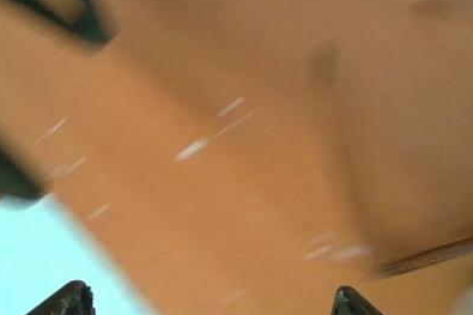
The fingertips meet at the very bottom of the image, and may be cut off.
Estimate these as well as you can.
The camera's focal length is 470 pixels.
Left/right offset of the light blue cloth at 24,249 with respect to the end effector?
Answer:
The lateral offset of the light blue cloth at 24,249 from the gripper fingertips is 0.120 metres to the left.
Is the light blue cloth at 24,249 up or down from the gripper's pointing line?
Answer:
To aim directly at the light blue cloth at 24,249, the end effector must shift, in its own frame, down.
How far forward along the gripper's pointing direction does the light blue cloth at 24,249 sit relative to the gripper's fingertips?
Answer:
The forward distance from the fingertips along the gripper's axis to the light blue cloth at 24,249 is 0.160 metres.
